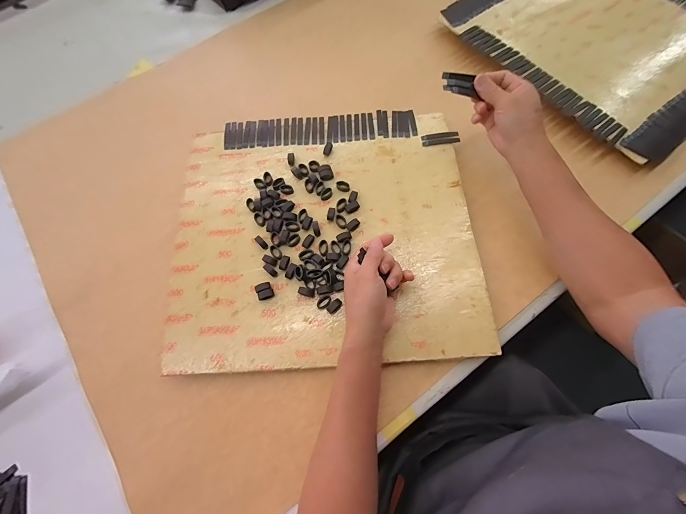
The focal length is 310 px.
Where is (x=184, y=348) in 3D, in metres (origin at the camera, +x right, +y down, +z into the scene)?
(-0.210, 0.121, 0.408)

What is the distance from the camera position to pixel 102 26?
66.7 centimetres

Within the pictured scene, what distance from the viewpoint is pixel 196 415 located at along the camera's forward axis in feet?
1.293

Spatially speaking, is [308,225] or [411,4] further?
[411,4]

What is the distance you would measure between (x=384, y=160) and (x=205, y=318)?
357 millimetres

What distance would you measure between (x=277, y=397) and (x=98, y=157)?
1.690 feet

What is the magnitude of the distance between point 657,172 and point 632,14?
0.336 m

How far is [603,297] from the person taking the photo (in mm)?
363

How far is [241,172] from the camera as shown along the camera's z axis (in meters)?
0.505

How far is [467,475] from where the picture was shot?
1.077 feet

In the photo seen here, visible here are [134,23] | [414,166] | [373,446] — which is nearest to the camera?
[373,446]

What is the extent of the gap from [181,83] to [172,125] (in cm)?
10.3

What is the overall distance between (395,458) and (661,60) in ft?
2.676

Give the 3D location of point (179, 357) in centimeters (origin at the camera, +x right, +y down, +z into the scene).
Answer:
(-21.5, 13.1, 40.4)

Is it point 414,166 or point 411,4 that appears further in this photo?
point 411,4

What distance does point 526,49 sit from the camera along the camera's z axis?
0.567m

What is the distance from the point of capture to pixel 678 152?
0.479 meters

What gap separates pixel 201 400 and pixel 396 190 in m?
0.401

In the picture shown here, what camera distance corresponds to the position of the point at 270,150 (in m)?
0.519

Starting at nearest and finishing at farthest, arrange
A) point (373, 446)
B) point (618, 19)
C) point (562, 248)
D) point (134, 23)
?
point (373, 446) → point (562, 248) → point (618, 19) → point (134, 23)

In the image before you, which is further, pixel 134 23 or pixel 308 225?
pixel 134 23

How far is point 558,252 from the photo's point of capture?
1.288ft

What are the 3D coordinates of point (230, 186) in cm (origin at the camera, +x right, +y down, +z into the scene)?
(-18.1, -11.3, 49.4)
